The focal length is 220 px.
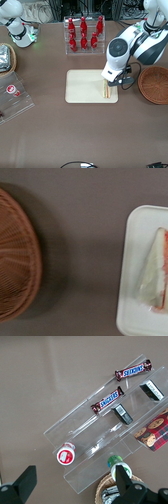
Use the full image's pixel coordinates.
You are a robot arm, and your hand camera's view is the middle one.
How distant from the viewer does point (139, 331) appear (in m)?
0.430

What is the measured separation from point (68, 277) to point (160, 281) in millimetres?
201

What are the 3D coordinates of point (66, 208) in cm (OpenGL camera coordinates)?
(-3.2, 8.2, -43.3)

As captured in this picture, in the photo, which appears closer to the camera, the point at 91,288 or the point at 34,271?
the point at 34,271

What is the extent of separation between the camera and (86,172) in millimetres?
407

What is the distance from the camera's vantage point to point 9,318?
0.462 m

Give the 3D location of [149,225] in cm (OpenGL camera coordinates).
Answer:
(11.7, 4.9, -38.2)

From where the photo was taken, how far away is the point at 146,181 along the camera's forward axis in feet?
1.223

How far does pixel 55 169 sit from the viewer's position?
0.426 m

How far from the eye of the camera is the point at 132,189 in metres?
0.384

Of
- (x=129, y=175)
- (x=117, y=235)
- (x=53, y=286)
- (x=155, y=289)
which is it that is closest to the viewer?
(x=155, y=289)

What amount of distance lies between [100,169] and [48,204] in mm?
119

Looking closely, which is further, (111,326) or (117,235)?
(111,326)

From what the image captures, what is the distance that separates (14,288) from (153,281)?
0.989ft

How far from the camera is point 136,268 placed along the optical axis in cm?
40.6

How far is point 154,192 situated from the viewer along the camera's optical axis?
0.371 metres

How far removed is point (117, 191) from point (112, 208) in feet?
0.100

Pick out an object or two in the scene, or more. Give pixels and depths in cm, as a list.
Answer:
- sandwich (163, 272): 34.0 cm
